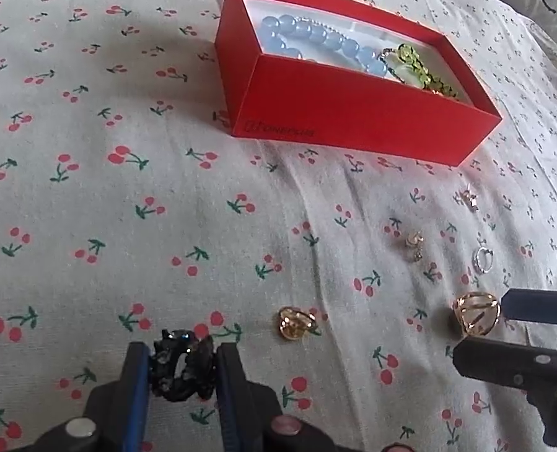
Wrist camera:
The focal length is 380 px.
* **camera-to-point 302,32 distance:** 20.7 cm
* **camera-to-point 473,113 distance:** 21.3 cm
* **camera-to-point 51,221 distance:** 13.6 cm
